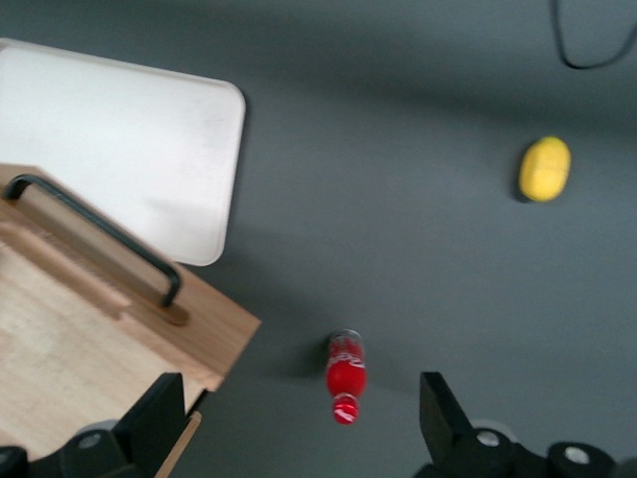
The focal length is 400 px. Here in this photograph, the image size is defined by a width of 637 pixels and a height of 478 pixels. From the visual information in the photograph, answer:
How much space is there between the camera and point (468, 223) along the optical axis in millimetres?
589

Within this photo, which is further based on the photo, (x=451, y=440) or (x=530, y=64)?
(x=530, y=64)

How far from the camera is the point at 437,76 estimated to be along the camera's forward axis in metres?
0.558

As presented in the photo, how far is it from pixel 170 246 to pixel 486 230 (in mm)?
475

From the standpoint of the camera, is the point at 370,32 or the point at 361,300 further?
the point at 361,300

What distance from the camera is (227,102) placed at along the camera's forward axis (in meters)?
0.576

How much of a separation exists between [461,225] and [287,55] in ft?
1.144

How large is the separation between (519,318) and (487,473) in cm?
59.9

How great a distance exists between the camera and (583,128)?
56.0 cm

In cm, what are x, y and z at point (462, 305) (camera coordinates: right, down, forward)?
(22.0, 10.1, 60.9)

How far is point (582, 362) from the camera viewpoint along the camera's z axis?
61.6 centimetres

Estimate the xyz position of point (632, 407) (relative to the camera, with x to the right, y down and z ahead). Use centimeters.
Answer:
(49.8, 26.8, 62.4)

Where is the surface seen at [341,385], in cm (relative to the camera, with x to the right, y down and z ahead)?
(2.8, 17.9, 48.7)

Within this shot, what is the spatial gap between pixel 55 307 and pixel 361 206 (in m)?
0.396

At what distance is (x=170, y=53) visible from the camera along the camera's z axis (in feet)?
1.864

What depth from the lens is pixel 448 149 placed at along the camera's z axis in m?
0.573

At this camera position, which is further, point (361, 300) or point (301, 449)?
point (301, 449)

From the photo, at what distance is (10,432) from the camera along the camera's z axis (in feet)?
1.433

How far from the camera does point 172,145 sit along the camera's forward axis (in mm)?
590

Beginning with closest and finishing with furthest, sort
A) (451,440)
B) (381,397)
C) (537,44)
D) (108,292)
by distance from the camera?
(451,440) → (108,292) → (537,44) → (381,397)

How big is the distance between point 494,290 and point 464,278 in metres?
0.051

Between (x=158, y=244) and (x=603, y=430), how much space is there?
2.503ft

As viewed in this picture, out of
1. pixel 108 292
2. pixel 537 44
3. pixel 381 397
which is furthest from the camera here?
pixel 381 397
